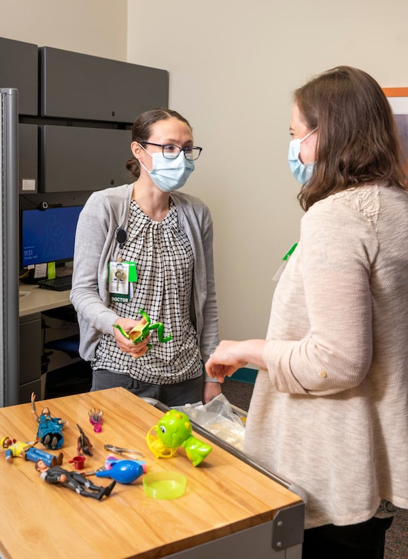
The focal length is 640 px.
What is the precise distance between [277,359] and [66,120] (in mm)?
2891

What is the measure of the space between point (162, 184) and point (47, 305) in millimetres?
1246

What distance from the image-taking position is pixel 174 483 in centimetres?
119

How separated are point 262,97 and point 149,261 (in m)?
2.40

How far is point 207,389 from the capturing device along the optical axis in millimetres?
2074

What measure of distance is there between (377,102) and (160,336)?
82 cm

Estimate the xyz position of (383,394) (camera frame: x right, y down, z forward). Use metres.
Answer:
(0.32, 0.21, 1.15)

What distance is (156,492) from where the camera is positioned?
1.15 meters

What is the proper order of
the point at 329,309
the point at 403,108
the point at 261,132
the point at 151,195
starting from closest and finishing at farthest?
1. the point at 329,309
2. the point at 151,195
3. the point at 403,108
4. the point at 261,132

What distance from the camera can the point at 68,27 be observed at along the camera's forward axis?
4.10 metres

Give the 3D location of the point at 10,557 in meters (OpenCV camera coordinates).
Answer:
(-0.29, 0.42, 0.95)

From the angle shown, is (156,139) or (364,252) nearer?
(364,252)

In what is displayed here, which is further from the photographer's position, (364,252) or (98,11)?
(98,11)

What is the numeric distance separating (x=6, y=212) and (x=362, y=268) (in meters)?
1.65

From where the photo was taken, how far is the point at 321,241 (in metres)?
1.07

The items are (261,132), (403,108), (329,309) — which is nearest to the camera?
(329,309)

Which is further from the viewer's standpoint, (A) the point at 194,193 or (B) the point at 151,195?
(A) the point at 194,193

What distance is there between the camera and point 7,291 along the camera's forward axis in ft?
7.82

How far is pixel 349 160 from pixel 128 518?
728mm

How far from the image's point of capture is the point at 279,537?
3.73 ft

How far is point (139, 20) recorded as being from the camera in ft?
14.8

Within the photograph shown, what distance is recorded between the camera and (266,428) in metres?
1.26

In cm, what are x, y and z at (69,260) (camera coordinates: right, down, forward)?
(-77, -11, 362)
